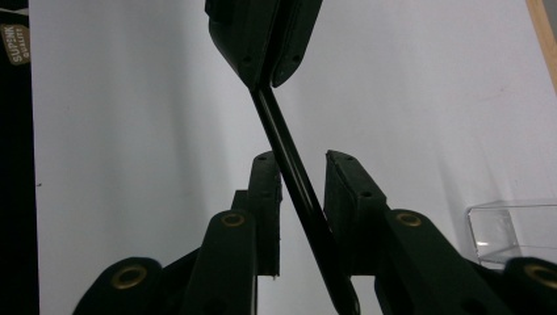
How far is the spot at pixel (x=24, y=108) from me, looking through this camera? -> 15.6 centimeters.
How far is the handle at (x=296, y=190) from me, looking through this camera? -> 7.9 centimeters.
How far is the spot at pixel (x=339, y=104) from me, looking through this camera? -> 22.3 centimeters.
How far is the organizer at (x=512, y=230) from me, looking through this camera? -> 21.5 centimeters.
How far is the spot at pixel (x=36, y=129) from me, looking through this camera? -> 14.9 centimeters.
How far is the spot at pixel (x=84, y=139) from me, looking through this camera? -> 15.6 centimeters.
